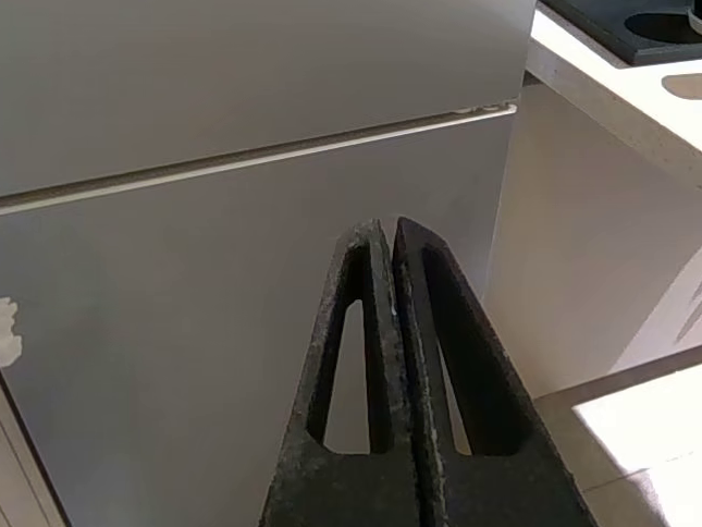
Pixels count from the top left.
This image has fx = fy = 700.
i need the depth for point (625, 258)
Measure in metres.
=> 1.143 m
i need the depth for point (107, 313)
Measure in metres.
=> 0.742 m
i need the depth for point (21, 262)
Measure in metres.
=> 0.670 m
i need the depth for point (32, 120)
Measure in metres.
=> 0.594 m
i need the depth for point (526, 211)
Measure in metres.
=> 0.996 m
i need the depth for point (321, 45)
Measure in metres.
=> 0.648 m
